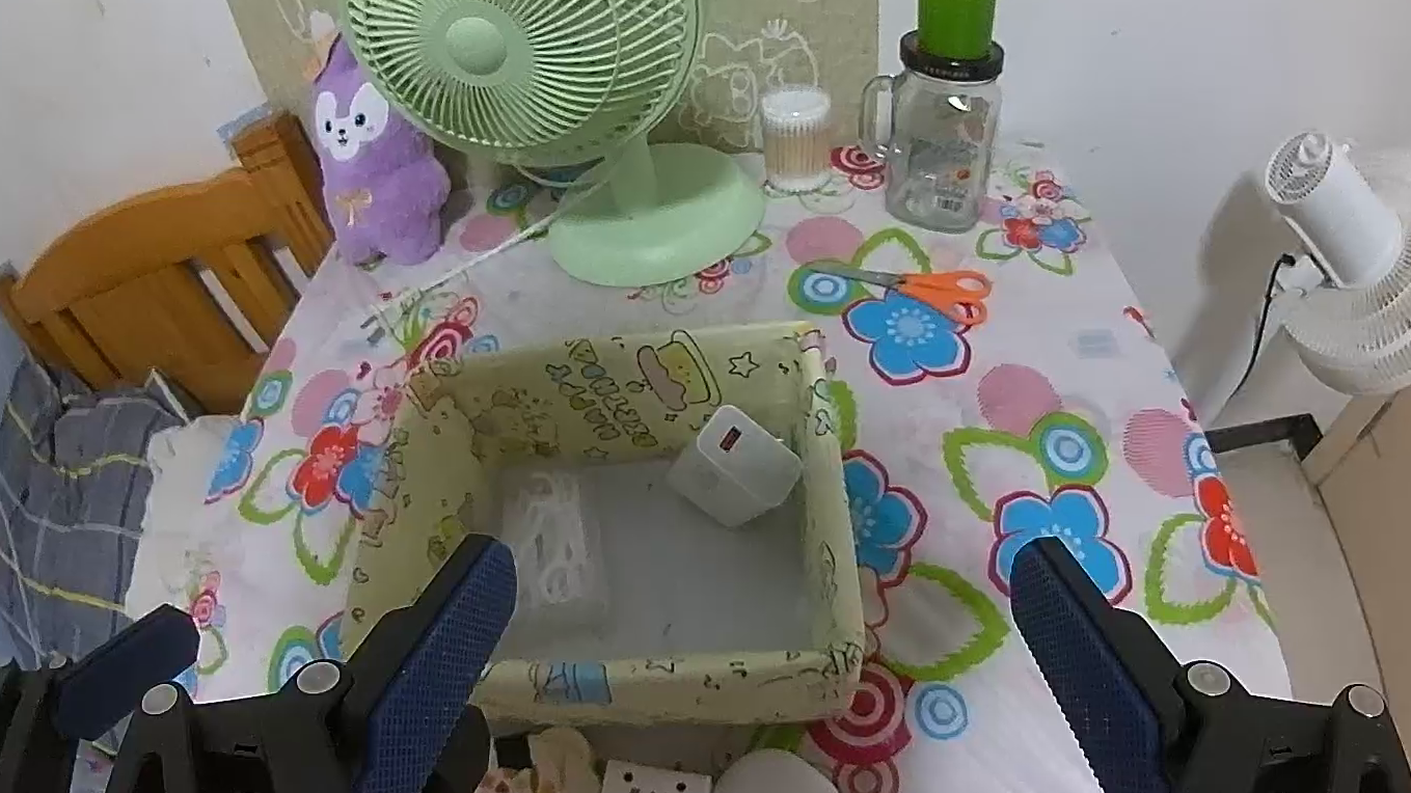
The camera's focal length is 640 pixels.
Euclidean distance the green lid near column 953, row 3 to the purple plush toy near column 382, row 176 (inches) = 17.7
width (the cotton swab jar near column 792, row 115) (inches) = 2.0
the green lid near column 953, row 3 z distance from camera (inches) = 13.3
